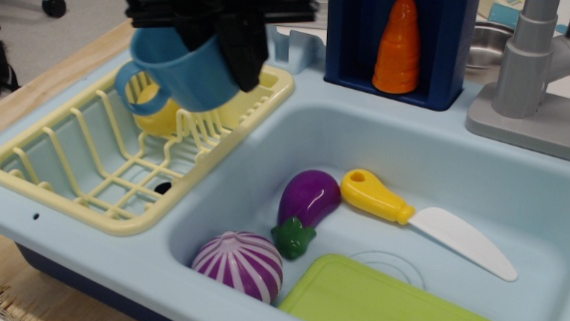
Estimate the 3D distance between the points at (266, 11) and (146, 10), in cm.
6.8
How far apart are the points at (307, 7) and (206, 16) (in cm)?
5.3
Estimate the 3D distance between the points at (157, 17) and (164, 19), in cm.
0.4
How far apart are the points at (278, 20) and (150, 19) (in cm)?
7.2
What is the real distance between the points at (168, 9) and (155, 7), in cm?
0.9
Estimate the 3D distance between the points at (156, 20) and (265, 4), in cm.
6.3
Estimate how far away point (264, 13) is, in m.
0.293
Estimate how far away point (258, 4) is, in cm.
29.3
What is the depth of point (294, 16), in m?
0.290
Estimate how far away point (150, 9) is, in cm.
31.4
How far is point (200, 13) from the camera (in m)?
0.305
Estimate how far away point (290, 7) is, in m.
0.286
